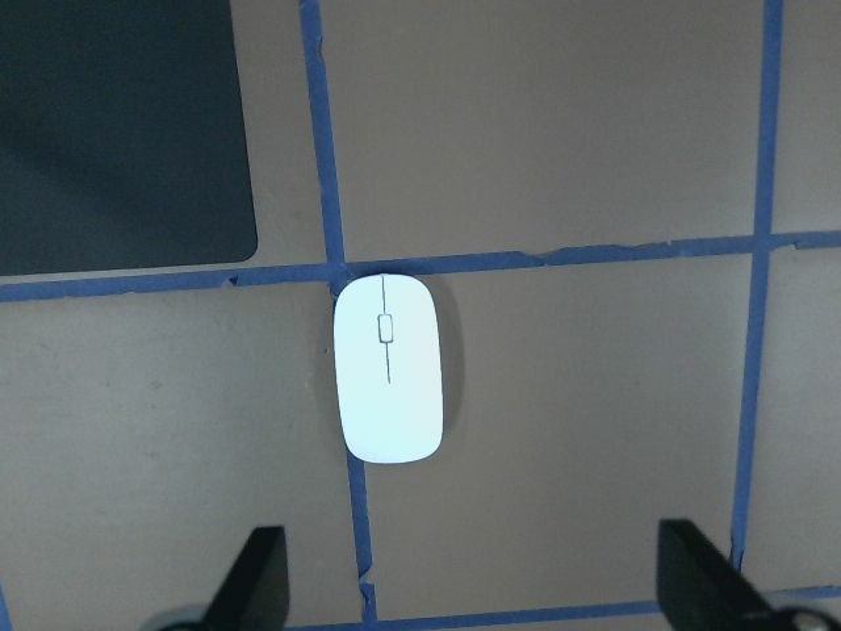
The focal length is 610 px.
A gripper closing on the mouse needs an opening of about six centimetres.
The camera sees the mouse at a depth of thirty-four centimetres.
